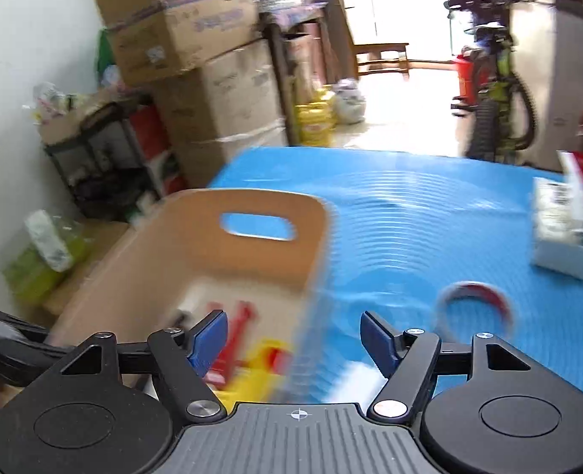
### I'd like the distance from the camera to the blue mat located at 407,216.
The depth is 405 mm.

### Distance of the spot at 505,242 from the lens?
335 mm, roughly.

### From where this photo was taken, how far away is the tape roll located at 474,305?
285 mm or so.

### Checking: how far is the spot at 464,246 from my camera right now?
That's 347 mm.

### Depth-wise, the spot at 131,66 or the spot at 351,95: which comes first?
The spot at 131,66, by the look of it.

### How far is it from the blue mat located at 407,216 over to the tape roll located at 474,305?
About 159 mm apart.

